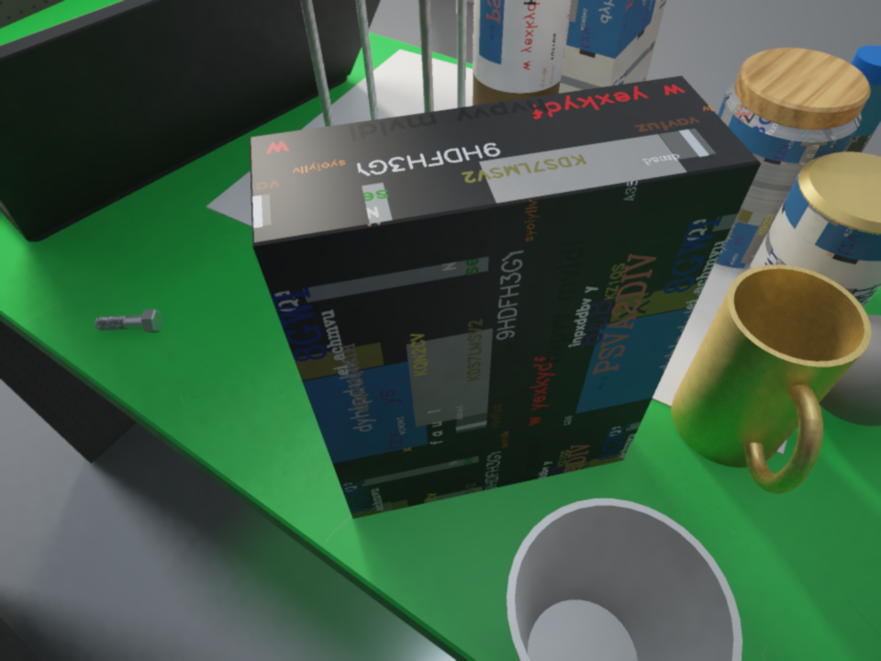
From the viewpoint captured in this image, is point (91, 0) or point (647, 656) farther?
point (91, 0)

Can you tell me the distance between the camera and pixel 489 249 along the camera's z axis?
20.4cm

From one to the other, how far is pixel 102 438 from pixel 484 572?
43.25 inches

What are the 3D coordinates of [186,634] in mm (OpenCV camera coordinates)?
(-416, 499, 992)

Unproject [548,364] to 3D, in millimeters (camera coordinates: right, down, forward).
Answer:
(48, 15, 268)

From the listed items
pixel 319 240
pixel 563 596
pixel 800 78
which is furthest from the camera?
pixel 800 78

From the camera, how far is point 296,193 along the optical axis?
196 millimetres

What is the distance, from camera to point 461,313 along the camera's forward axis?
0.745ft

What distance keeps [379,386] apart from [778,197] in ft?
1.032

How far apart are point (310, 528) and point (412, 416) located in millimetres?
121

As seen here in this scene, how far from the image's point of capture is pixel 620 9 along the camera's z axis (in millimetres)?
395

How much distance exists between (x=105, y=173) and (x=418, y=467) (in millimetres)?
369

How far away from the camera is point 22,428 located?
1.244m

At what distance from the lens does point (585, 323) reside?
250mm

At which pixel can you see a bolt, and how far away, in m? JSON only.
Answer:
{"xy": [135, 321], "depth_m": 0.435}

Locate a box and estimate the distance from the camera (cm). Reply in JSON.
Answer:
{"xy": [492, 278], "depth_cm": 21.6}

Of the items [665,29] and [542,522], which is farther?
[665,29]

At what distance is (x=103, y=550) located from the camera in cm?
108.2

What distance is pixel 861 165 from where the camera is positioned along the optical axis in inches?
14.38
